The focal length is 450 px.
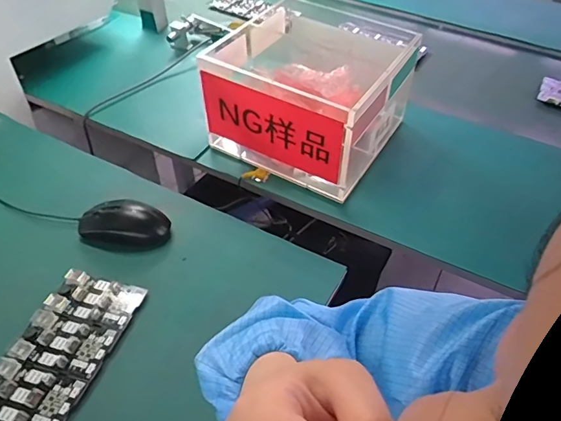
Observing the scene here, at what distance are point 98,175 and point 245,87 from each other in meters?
0.248

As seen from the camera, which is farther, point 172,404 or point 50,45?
point 50,45

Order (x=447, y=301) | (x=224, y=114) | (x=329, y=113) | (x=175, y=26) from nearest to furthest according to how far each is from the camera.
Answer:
(x=447, y=301) → (x=329, y=113) → (x=224, y=114) → (x=175, y=26)

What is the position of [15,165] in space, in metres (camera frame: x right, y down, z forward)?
(-0.381, -0.065, 0.686)

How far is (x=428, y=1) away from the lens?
3.781 feet

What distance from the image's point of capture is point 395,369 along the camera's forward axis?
322 millimetres

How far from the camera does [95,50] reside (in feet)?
3.191

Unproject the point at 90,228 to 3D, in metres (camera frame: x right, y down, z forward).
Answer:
(-0.238, 0.022, 0.589)

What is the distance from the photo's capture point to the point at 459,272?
2.003 ft

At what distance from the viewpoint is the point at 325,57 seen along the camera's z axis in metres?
0.785

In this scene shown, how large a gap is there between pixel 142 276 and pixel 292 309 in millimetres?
286

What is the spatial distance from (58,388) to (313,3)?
1.095m

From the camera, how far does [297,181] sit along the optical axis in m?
0.711

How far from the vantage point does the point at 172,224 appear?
62.1cm

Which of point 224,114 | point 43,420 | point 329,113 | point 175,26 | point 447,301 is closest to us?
point 447,301

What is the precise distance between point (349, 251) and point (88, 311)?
0.588 m

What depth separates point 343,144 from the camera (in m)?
0.605

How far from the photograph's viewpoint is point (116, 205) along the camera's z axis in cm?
59.9

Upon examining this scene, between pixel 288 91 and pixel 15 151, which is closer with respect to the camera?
pixel 288 91

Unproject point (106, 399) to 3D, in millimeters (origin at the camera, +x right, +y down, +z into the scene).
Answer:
(-167, 183, 451)

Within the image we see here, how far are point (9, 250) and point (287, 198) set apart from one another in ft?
1.216

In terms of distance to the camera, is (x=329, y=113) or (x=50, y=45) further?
(x=50, y=45)

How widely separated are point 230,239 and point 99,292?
0.164m
